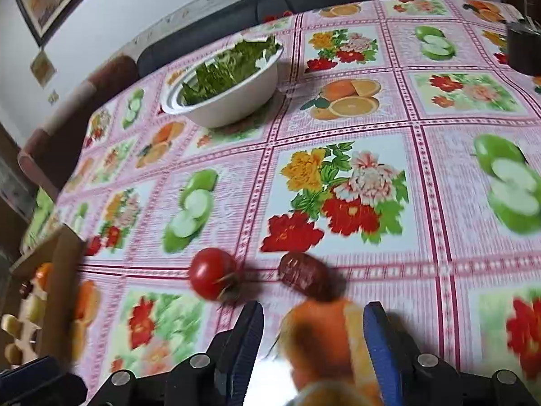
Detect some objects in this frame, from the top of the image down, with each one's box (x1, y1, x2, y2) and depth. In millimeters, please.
green fruit: [414, 26, 445, 42]; 277 mm
green leafy vegetable: [178, 36, 281, 106]; 237 mm
green fruit: [421, 43, 454, 60]; 261 mm
white bowl: [161, 44, 284, 128]; 239 mm
green fruit: [473, 134, 526, 176]; 165 mm
green fruit: [179, 169, 218, 209]; 235 mm
green fruit: [162, 225, 192, 254]; 204 mm
red tomato: [189, 248, 239, 302]; 145 mm
dried red date: [278, 252, 334, 301]; 139 mm

